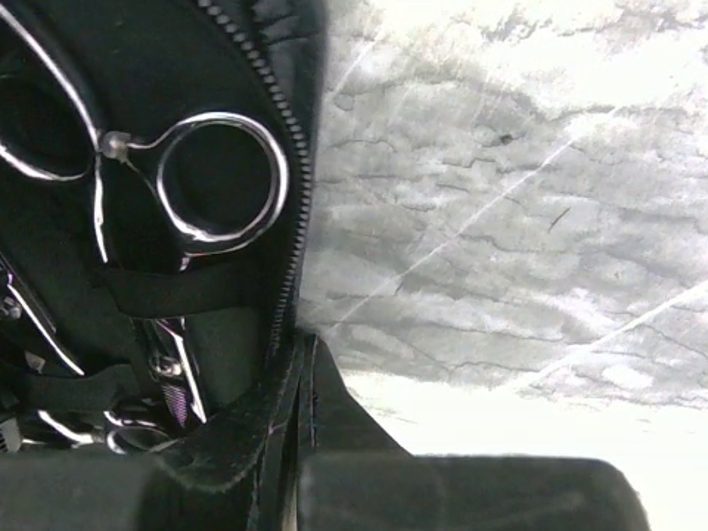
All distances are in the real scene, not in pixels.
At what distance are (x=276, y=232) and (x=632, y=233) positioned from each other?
65 millimetres

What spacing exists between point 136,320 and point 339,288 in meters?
0.050

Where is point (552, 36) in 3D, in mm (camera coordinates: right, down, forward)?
(28, -33, 85)

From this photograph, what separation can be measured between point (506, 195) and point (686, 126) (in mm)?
29

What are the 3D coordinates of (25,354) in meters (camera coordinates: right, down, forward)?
(-0.085, 0.023, 0.145)

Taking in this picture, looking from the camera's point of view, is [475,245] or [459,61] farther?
[475,245]

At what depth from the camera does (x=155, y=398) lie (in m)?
0.156

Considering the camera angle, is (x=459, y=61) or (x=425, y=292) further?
(x=425, y=292)

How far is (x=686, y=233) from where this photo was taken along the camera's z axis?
0.101 m

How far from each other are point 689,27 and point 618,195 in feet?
0.092

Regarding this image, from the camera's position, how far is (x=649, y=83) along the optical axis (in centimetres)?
8.6

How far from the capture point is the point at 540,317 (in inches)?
4.82

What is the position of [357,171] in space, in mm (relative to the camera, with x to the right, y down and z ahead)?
(1, -17, 109)

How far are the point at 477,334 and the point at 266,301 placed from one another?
0.047 m

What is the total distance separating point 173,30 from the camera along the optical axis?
0.090 metres

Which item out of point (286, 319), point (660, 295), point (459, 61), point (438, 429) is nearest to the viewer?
point (459, 61)

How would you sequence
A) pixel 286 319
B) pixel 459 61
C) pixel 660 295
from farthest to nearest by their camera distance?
pixel 286 319
pixel 660 295
pixel 459 61

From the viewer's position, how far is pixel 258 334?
13.4 centimetres

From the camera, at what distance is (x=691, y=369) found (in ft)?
0.400

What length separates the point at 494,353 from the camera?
0.437 ft

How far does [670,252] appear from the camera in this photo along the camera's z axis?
0.343 feet

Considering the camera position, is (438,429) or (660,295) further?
(438,429)

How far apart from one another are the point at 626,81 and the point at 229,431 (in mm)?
78
